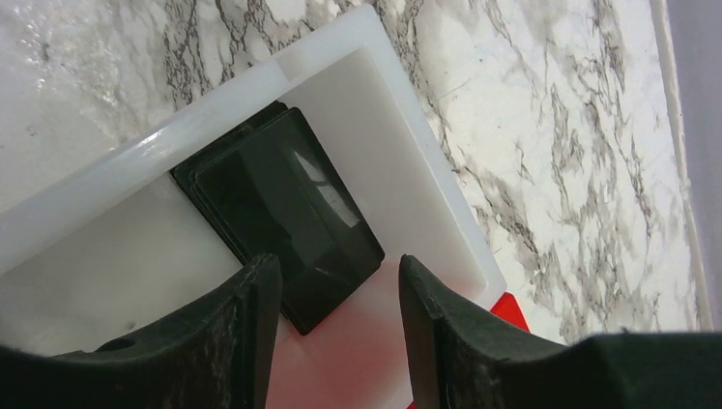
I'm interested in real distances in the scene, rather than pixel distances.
Prompt: How far apart, point to point, are the spot at pixel 446,103 and the spot at pixel 399,127?
Response: 0.124 meters.

Prompt: How far apart, point to point, are the spot at pixel 601,167 and the spot at pixel 604,140?
Response: 0.022 meters.

Prompt: How far apart, point to point, are the spot at pixel 427,134 and the spot at pixel 219,161?
Response: 0.083 meters.

Prompt: How much further away from here is the spot at pixel 604,140 than the spot at pixel 427,134?
Response: 0.206 meters.

Prompt: What depth would a depth sensor at the camera report for the spot at pixel 601,167?
Response: 0.348 meters.

